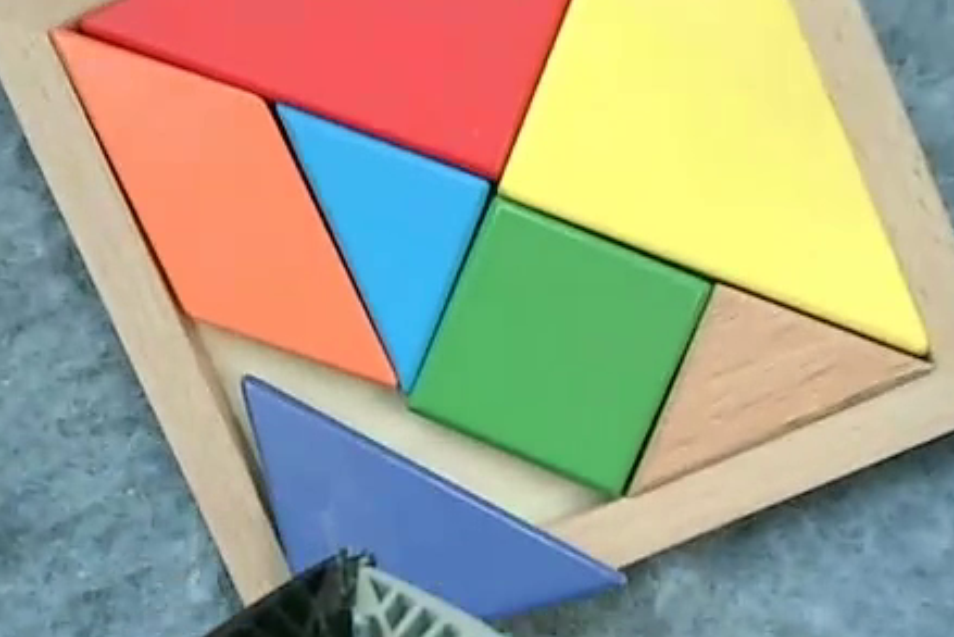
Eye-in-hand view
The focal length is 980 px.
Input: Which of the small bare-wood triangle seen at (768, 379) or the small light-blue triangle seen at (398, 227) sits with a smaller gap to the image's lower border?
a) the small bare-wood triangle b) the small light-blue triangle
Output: a) the small bare-wood triangle
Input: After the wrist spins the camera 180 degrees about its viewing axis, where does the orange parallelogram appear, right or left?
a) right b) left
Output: a) right
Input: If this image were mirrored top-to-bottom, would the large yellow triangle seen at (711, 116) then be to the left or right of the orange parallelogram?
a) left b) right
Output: b) right
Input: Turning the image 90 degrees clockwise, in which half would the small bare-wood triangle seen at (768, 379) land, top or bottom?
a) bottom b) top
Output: a) bottom
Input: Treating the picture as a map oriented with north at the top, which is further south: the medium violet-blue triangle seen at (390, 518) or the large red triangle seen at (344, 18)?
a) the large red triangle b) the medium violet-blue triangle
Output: b) the medium violet-blue triangle
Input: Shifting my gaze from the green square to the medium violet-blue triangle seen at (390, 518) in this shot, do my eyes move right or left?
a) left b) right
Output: a) left
